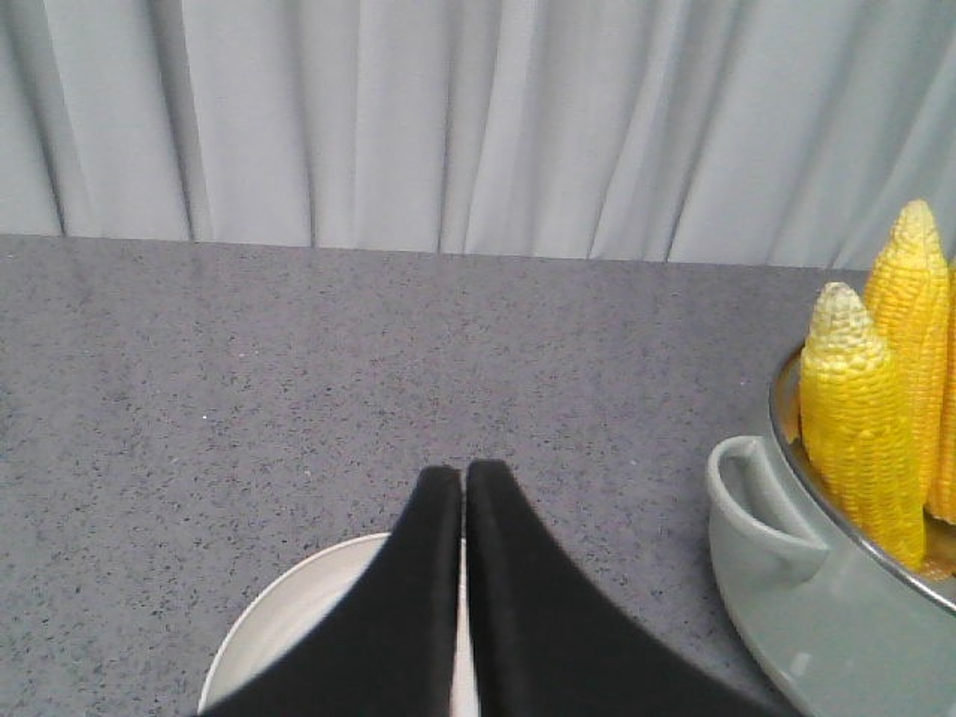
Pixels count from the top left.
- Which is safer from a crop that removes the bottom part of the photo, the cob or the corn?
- The cob.
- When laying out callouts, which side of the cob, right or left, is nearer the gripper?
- Left.
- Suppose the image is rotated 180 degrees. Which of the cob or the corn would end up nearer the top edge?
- The corn.
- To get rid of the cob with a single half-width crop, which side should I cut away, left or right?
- Right.
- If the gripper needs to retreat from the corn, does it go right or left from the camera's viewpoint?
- Left.
